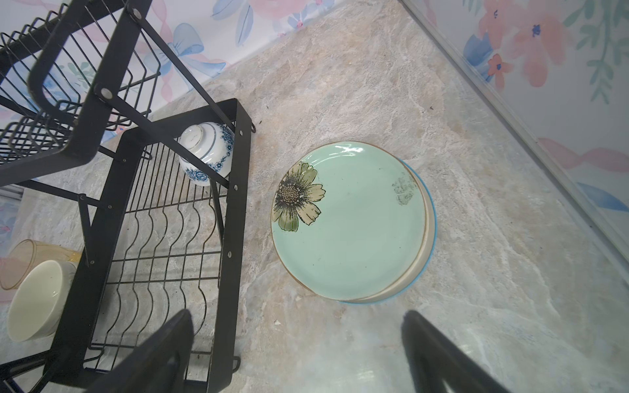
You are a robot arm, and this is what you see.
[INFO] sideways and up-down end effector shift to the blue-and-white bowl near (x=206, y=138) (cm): left 14.9, up 0.2
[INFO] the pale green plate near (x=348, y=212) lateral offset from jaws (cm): right 7.4
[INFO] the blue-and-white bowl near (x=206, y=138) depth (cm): 37.3
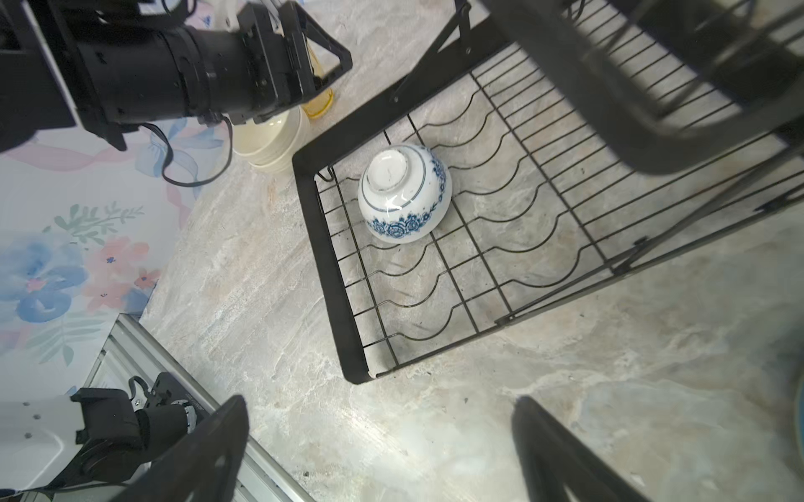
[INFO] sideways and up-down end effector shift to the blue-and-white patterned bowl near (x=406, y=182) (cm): right 3.0, up 1.6
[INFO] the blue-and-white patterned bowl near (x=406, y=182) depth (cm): 29.2
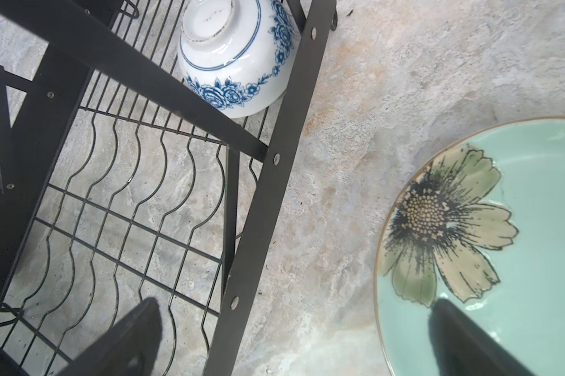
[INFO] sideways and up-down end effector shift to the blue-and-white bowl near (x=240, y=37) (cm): left 3.8, up 6.8
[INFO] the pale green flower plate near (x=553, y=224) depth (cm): 16.3
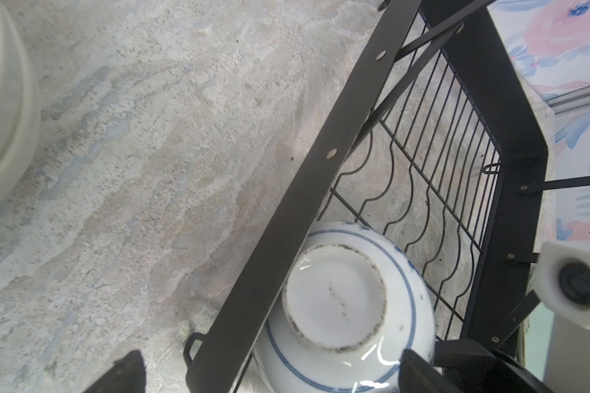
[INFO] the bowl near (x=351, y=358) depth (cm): 12.4
